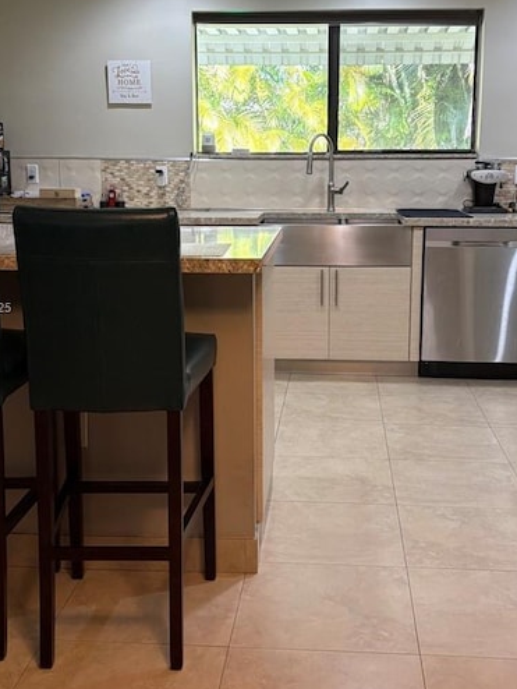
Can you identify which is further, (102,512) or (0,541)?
(102,512)

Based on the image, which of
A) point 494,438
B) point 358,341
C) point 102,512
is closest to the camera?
point 102,512

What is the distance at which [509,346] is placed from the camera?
4479 mm

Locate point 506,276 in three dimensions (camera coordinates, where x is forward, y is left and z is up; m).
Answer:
(4.38, -1.37, 0.37)

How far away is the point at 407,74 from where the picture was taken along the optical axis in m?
4.89

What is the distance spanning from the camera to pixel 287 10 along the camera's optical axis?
4.79m

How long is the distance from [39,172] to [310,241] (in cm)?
184

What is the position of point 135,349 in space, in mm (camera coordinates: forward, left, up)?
(1903, 289, -10)

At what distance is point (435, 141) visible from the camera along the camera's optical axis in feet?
16.3

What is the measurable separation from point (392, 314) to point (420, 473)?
144 cm

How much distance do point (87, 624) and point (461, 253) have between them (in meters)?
2.96

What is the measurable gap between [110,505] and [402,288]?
2462 mm

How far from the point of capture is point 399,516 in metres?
2.88

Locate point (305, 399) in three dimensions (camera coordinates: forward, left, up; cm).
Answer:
(424, -25, -29)

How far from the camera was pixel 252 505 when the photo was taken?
2467mm

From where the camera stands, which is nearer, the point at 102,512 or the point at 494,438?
the point at 102,512

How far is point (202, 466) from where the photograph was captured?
237 cm

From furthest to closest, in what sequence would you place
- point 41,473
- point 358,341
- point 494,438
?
point 358,341, point 494,438, point 41,473

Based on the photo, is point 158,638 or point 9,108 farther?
point 9,108

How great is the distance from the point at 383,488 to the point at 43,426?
5.09 feet

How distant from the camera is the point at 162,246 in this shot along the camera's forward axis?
1.83 meters

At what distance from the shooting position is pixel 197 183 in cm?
500

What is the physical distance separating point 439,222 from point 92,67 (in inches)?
92.4
